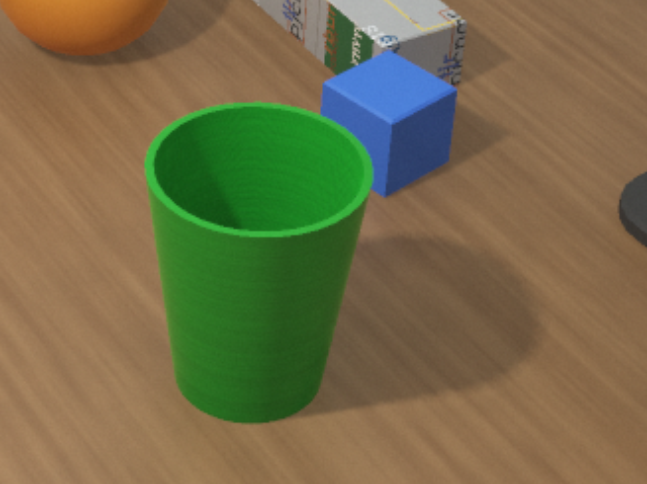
Length of the straight line joining the surface at (274, 417) and the cup at pixel (254, 283)?
1) 0.116 m 2) 0.044 m 3) 0.071 m 4) 0.189 m
Answer: 3) 0.071 m
Could you check which is nearer to the camera, the cup at pixel (254, 283) or the cube at pixel (394, 117)?
1) the cup 2) the cube
Answer: 1) the cup
What's the depth of the surface at (359, 247) in this frame?
1) 0.355 m 2) 0.165 m 3) 0.762 m 4) 0.077 m
Answer: 3) 0.762 m
What is the distance between the camera and the surface at (527, 317)?
1) 0.736 m 2) 1.394 m 3) 0.388 m
Answer: 1) 0.736 m
What's the camera depth reading for the surface at (303, 311)?
1) 0.645 m 2) 0.302 m
Answer: 1) 0.645 m
Measure how far the cube at pixel (394, 117) and the surface at (281, 196) are from each other.
1) 0.696 m 2) 0.096 m 3) 0.359 m 4) 0.185 m
Answer: 2) 0.096 m
Tell me how far into the scene the surface at (305, 168) sits, measured from the camera.
1) 0.388 m 2) 0.679 m
Answer: 2) 0.679 m
